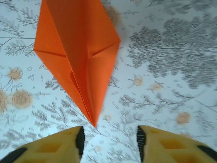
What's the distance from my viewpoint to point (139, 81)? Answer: approximately 19.6 centimetres
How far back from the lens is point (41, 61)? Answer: approximately 19.0 centimetres
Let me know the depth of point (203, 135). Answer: approximately 21.0 centimetres
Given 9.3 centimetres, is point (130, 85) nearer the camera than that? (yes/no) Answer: no
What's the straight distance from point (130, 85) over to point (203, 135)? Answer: approximately 14.5 centimetres
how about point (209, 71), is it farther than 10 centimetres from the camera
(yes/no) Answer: yes
